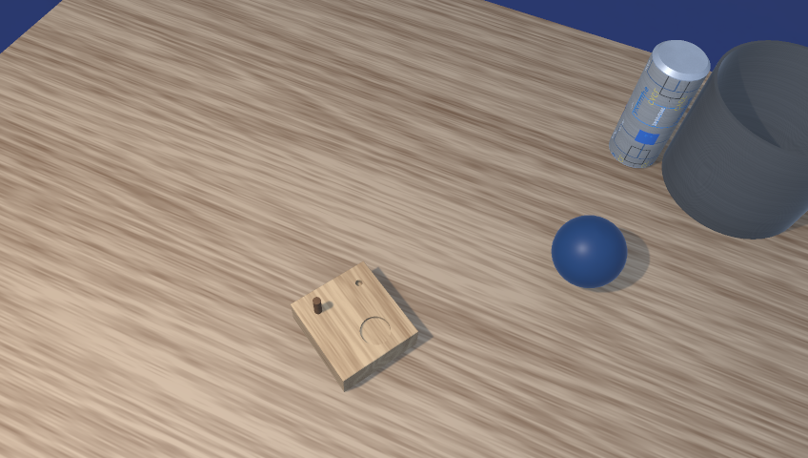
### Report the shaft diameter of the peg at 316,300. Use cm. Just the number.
0.7

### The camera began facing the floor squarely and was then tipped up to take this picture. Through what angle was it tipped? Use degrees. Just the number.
33

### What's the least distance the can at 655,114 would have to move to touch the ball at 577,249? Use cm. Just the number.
11.1

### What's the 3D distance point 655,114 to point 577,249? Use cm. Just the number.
16.6

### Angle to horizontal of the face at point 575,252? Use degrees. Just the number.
49

